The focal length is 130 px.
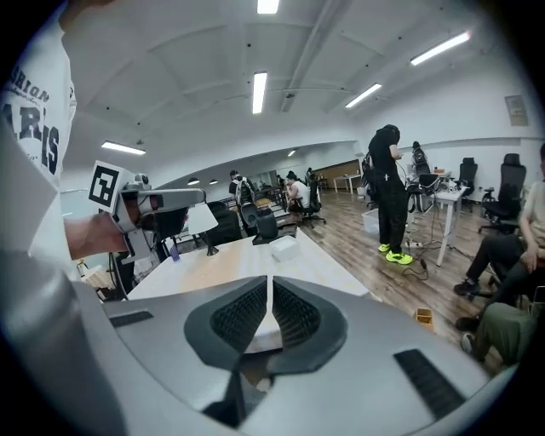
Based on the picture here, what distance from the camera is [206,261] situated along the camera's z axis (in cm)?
80.2

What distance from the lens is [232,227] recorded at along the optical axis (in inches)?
48.29

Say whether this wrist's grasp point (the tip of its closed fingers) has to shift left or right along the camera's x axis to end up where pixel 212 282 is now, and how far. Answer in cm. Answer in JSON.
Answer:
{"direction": "left", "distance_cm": 28.3}

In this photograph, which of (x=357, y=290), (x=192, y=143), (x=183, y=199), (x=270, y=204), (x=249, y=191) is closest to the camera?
(x=183, y=199)

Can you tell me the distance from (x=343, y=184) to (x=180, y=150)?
7092mm

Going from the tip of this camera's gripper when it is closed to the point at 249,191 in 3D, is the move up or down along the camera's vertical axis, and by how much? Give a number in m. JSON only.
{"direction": "up", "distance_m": 0.526}

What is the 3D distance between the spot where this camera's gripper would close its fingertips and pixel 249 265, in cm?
61.0

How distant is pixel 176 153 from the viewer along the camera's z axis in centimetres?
345.5

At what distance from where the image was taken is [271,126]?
359.8cm

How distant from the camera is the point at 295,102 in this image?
3.207 meters

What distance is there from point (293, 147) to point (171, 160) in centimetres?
405.4

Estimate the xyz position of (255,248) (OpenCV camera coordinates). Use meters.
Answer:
(-0.105, 0.227, 0.861)

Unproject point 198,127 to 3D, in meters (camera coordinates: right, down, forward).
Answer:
(-2.294, -2.822, 3.348)

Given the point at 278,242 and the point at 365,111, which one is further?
the point at 365,111

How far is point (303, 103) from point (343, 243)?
4.270 metres

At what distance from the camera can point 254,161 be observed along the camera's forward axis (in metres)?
5.770

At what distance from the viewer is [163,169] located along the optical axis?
3.504 m

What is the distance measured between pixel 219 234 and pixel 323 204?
4.084 metres

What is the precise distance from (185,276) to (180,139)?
4.616 metres

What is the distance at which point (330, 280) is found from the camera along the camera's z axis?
41.4 cm

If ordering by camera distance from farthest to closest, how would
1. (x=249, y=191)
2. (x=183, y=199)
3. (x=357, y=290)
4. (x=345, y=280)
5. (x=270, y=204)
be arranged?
(x=270, y=204), (x=249, y=191), (x=345, y=280), (x=357, y=290), (x=183, y=199)

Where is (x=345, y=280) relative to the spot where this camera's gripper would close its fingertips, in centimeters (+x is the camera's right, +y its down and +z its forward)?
(27.2, 17.9, 28.2)

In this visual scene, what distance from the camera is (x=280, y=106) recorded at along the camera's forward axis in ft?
11.099

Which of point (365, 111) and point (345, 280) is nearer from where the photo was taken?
point (345, 280)

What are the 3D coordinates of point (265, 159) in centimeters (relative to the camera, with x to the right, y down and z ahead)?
(-24.1, -262.8, 580.9)

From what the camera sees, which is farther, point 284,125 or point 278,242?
point 284,125

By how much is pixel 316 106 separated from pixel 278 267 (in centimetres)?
512.5
